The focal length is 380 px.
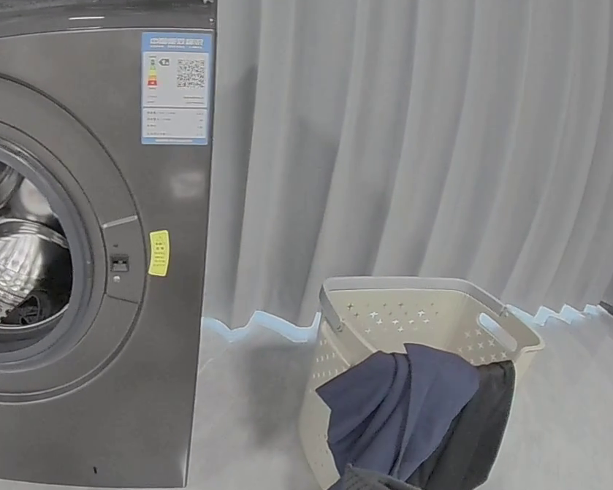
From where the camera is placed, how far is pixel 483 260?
4.416 ft

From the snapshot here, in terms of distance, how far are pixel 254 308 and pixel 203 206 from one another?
2.660ft

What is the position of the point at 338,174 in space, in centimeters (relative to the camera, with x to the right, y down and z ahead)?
(8.7, -18.0, 102.4)

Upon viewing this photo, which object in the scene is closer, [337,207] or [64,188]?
[64,188]

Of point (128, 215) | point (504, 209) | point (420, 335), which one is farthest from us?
point (504, 209)

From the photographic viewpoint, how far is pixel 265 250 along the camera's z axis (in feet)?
3.651

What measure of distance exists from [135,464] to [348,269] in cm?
82.3

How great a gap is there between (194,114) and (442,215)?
99.6cm

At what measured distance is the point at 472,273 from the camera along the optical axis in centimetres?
132.8

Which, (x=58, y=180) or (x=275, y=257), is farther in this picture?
(x=275, y=257)

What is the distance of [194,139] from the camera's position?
368 mm

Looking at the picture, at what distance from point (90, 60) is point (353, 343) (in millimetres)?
499

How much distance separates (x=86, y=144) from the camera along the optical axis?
0.336m

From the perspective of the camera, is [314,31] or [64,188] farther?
[314,31]

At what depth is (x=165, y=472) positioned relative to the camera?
1.778 ft

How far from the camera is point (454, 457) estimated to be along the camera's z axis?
58.1 cm

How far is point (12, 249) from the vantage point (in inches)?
23.51

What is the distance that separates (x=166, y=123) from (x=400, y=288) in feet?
1.931

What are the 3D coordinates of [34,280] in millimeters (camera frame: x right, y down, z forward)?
(-539, 65, 629)

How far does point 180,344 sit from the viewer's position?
0.452 m

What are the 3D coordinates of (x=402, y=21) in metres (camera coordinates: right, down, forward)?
(0.278, -0.566, 0.958)

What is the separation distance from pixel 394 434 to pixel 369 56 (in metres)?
0.876

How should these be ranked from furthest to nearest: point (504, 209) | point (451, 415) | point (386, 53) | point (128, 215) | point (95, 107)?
1. point (504, 209)
2. point (386, 53)
3. point (451, 415)
4. point (128, 215)
5. point (95, 107)
